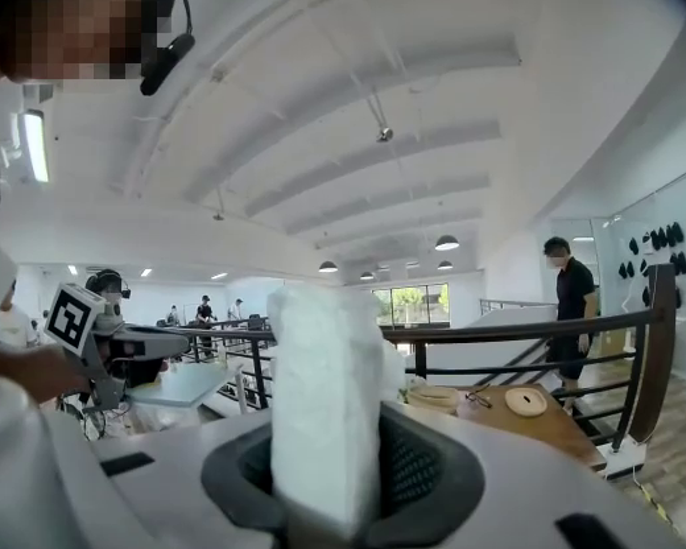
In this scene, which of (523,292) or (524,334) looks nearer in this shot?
(524,334)

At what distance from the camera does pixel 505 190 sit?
2923 mm

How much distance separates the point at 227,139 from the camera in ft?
8.11

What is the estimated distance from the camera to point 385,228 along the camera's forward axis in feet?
19.55

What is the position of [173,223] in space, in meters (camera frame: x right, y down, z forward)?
(-3.855, -1.260, 3.806)

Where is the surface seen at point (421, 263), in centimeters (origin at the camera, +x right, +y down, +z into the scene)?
(267.8, -41.7, 658.7)

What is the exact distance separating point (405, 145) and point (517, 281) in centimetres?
334.7

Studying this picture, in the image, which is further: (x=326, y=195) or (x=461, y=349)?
(x=326, y=195)

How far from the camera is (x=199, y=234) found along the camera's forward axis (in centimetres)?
424.8

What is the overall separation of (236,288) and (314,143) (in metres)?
4.94

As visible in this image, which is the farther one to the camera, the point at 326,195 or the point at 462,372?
the point at 326,195

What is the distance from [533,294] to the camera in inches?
103.52

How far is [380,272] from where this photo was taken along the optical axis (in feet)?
23.13

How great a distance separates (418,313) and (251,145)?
6415mm

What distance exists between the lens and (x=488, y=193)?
3864 millimetres

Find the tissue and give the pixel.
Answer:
(322, 399)

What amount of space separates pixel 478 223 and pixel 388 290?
365.4cm

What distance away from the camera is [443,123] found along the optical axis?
8.332ft
